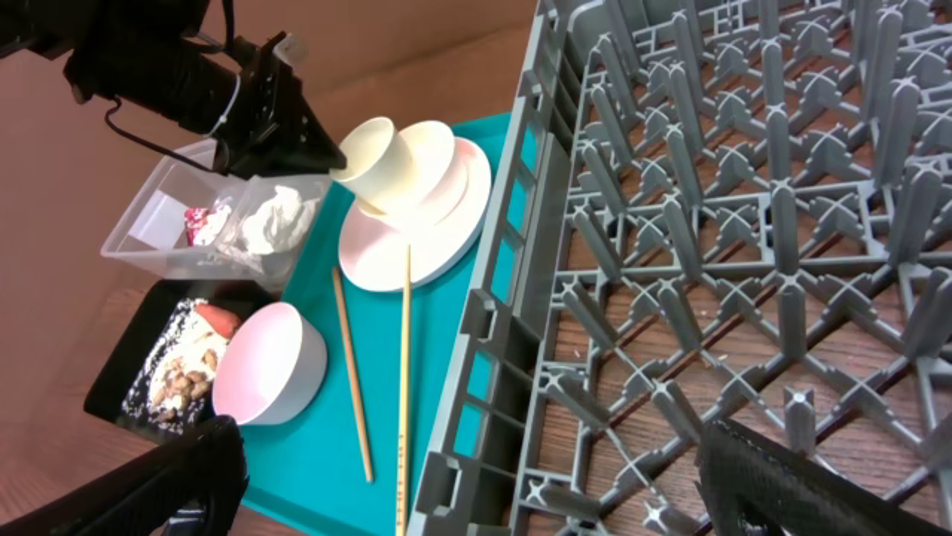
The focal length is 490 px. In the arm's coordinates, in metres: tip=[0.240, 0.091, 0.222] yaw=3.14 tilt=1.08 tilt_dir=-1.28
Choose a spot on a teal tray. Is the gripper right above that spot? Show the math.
Teal tray: pixel (313, 492)
Where the gripper would land: (670, 531)
Offset right in the picture ≈ -0.278 m
Offset up in the picture ≈ 0.039 m
Picture right, in the arm's axes = (cos(yaw), sin(yaw)) = (cos(3.14), sin(3.14)) = (-1.000, 0.002)
Picture up, in the arm's axes = (-sin(yaw), cos(yaw)) = (-0.002, -1.000)
Move = offset right × picture right + offset up × picture up = -0.278 × (-1.000, 0.002) + 0.039 × (-0.002, -1.000) = (0.278, -0.040) m
New position = tip + move = (0.240, 0.091) + (0.278, -0.040) = (0.518, 0.051) m
Length of the move = √(0.278² + (-0.040)²) = 0.281 m
Lined up (within 0.02 m)? 0.281 ≥ 0.02, so no
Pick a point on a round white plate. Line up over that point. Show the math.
Round white plate: pixel (372, 250)
Where the gripper would land: (670, 531)
Offset right in the picture ≈ -0.227 m
Offset up in the picture ≈ 0.252 m
Picture right, in the arm's axes = (cos(yaw), sin(yaw)) = (cos(3.14), sin(3.14)) = (-1.000, 0.002)
Picture up, in the arm's axes = (-sin(yaw), cos(yaw)) = (-0.002, -1.000)
Move = offset right × picture right + offset up × picture up = -0.227 × (-1.000, 0.002) + 0.252 × (-0.002, -1.000) = (0.226, -0.252) m
New position = tip + move = (0.240, 0.091) + (0.226, -0.252) = (0.466, -0.161) m
Length of the move = √(0.226² + (-0.252)²) = 0.338 m
Lined up before the move (within 0.02 m)? 0.338 ≥ 0.02, so no
